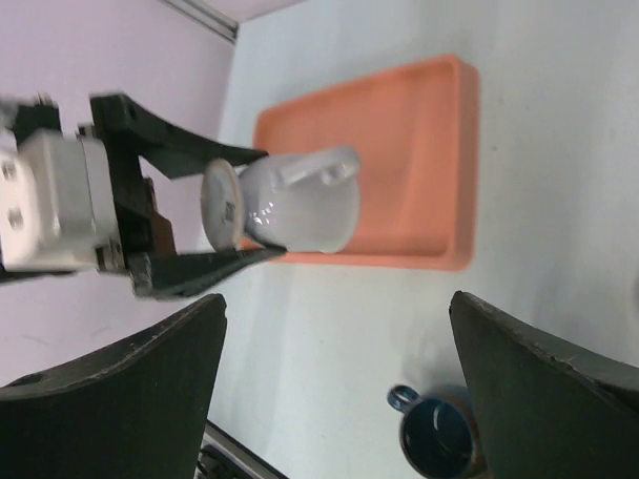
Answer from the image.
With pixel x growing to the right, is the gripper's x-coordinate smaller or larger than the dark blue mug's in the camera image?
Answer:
smaller
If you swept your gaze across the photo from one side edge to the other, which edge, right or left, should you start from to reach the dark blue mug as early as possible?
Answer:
right
